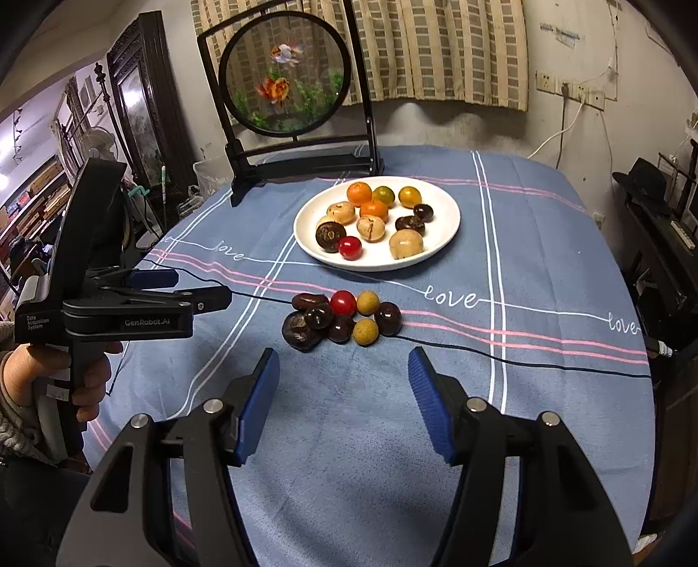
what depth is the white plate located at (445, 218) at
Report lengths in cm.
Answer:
38.4 centimeters
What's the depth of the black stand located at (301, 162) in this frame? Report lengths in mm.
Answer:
567 millimeters
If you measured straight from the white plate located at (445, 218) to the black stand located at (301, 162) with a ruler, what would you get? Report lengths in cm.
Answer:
36.3 centimeters
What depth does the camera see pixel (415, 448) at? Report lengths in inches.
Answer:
7.6 inches
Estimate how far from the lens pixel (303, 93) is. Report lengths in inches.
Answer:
17.4 inches
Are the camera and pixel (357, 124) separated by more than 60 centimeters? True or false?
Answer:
true
